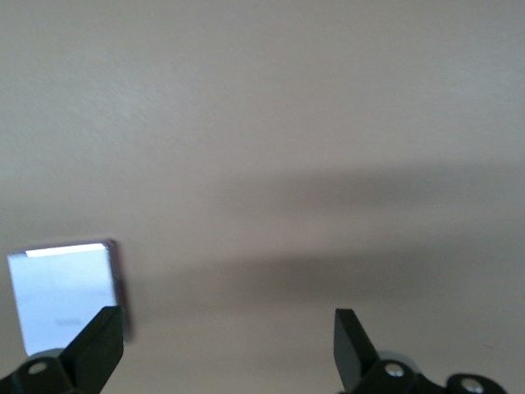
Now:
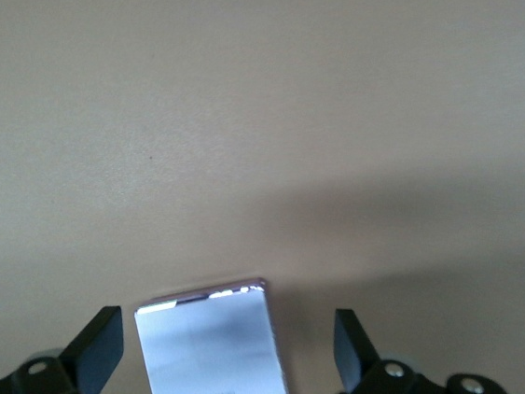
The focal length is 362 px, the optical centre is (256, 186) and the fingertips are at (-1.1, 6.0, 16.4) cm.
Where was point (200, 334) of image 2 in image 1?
[57, 279]
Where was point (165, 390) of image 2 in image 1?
[30, 314]
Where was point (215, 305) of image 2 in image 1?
[70, 258]
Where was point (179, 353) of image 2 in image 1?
[41, 290]
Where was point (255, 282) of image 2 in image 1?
[102, 241]
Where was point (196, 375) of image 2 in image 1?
[52, 305]
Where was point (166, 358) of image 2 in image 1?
[32, 293]
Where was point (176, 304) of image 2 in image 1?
[41, 255]
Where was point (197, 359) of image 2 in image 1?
[54, 295]
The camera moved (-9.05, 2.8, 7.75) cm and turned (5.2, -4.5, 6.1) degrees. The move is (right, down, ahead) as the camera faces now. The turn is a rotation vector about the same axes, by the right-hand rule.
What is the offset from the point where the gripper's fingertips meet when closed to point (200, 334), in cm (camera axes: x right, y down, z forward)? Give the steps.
Match in image 1: (57, 279)
Lens distortion: small
Corrected for the turn = (57, 279) rotated by (-5.2, 4.5, -6.1) degrees = (100, 330)
Disparity in x = 100 - 200 = -100 px
Pixels from centre = 100 - 256 = -156 px
Depth = (focal length · move right - pixels from centre · move ahead) / disparity = (362 · (-9.05) - (-156) · 7.75) / (-100) = (-3276.1 - (-1209)) / (-100) = -2067.1 / (-100) = 20.7 cm
Right of the camera = (x - centre x) · depth / focal length = (200 - 256) · 20.7 / 362 = -3.2 cm
Down from the camera = (y - centre y) · depth / focal length = (334 - 186) · 20.7 / 362 = 8.5 cm
From the fingertips = (right, down, depth) - fingertips = (-3.2, 8.5, 20.7) - (-1.1, 6.0, 16.4) = (-2.1, 2.5, 4.3) cm
Between the fingers? no
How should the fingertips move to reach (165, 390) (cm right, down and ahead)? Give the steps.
Match in image 1: (30, 314)
Lens distortion: small
Corrected for the turn = (30, 314) rotated by (-5.2, 4.5, -6.1) degrees = (76, 368)
Disparity in x = 76 - 165 = -89 px
Pixels from centre = 76 - 256 = -180 px
Depth = (focal length · move right - pixels from centre · move ahead) / disparity = (362 · (-9.05) - (-180) · 7.75) / (-89) = (-3276.1 - (-1395)) / (-89) = -1881.1 / (-89) = 21.1 cm
Right of the camera = (x - centre x) · depth / focal length = (165 - 256) · 21.1 / 362 = -5.3 cm
Down from the camera = (y - centre y) · depth / focal length = (390 - 186) · 21.1 / 362 = 11.9 cm
From the fingertips = (right, down, depth) - fingertips = (-5.3, 11.9, 21.1) - (-1.1, 6.0, 16.4) = (-4.2, 5.9, 4.7) cm
Between the fingers? no
